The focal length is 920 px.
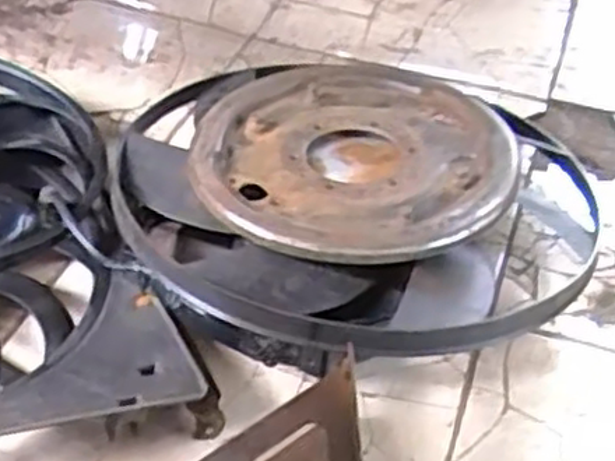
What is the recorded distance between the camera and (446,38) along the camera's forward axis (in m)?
1.203

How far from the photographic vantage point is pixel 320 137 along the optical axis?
0.880 meters

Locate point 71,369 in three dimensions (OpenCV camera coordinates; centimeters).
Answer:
(-18.8, 11.1, 72.6)

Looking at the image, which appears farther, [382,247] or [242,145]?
[242,145]

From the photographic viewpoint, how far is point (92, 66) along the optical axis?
3.752 feet

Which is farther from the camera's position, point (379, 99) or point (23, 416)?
point (379, 99)

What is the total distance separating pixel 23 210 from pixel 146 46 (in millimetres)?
406

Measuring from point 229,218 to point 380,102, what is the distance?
0.221 m

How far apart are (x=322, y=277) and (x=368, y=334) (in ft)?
0.249

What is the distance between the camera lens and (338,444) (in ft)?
2.168

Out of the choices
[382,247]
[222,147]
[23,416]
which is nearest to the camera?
[23,416]

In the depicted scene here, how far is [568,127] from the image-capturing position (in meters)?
1.074

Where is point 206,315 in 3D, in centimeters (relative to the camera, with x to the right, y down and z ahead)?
(-8.3, 6.9, 74.8)

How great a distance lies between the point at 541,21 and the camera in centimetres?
120.2

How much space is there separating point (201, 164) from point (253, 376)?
0.193 metres

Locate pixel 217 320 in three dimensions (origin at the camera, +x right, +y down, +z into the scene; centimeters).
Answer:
(-7.3, 7.3, 74.2)

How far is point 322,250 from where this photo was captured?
2.432ft

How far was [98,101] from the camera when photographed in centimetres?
107.6

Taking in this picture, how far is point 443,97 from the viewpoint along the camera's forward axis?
0.900 metres

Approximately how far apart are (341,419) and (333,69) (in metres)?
0.414

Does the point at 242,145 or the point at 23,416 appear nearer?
the point at 23,416

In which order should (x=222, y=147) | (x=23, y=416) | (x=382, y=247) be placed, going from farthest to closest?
(x=222, y=147), (x=382, y=247), (x=23, y=416)

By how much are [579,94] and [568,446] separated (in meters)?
0.500
